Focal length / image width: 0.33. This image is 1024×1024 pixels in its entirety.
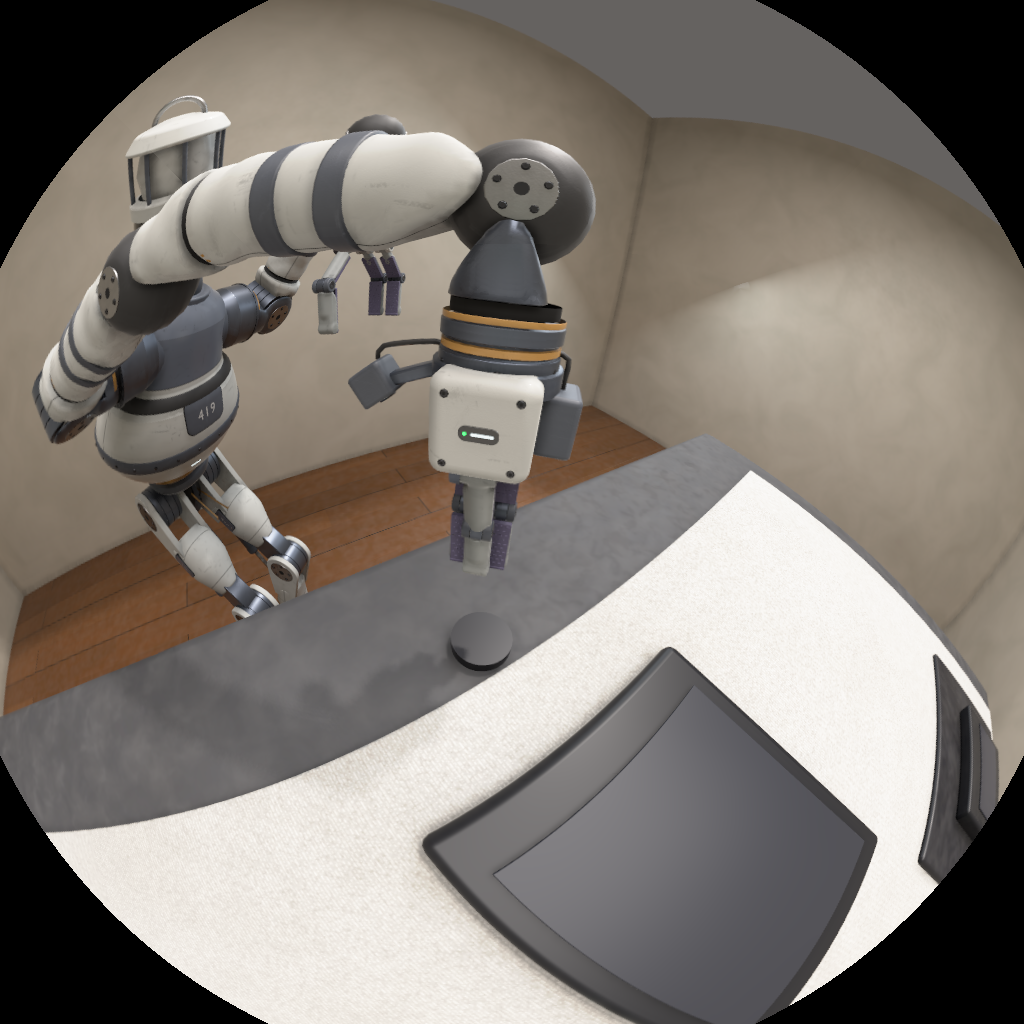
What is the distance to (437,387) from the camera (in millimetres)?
139

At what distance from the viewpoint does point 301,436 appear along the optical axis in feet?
4.994

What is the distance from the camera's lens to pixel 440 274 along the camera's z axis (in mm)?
1461

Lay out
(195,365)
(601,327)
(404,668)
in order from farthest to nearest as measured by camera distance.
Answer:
1. (601,327)
2. (195,365)
3. (404,668)

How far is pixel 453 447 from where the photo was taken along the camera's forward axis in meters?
0.157

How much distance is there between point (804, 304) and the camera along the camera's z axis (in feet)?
4.152

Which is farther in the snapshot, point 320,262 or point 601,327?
point 601,327

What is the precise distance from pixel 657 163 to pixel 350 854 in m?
3.424

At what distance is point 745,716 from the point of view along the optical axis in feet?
0.788

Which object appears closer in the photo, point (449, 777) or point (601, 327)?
point (449, 777)

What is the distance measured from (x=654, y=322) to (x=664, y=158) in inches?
57.45

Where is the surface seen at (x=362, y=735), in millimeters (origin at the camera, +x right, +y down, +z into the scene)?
(-128, 192, 230)

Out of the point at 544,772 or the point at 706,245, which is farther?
the point at 706,245

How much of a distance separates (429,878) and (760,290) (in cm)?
271.5

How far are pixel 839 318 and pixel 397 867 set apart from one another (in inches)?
104.85

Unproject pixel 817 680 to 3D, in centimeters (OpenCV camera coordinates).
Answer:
(41.2, 22.7, 28.8)

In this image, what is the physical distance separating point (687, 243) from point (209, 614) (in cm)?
342.7

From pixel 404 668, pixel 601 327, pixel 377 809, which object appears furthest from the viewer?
pixel 601 327

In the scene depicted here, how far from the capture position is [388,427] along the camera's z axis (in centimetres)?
185.2

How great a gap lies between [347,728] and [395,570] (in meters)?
0.190

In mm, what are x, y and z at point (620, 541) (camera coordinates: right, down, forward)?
(156, 42, 472)

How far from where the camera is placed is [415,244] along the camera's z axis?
1.273 meters

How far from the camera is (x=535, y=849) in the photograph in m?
0.151
